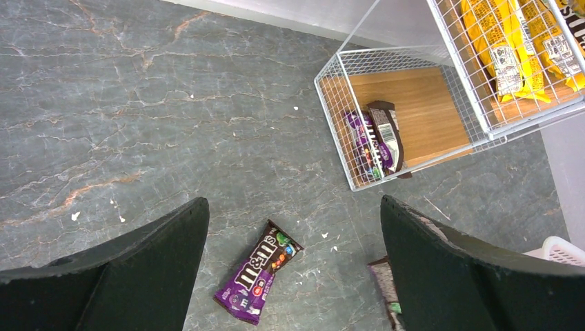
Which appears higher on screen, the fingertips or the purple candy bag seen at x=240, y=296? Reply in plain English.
In the photo, the fingertips appear higher than the purple candy bag seen at x=240, y=296.

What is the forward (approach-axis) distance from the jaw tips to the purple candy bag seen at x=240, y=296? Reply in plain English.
About 2.5 cm, forward only.

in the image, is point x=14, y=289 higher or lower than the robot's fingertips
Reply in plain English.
In the image, point x=14, y=289 appears lower than the robot's fingertips.

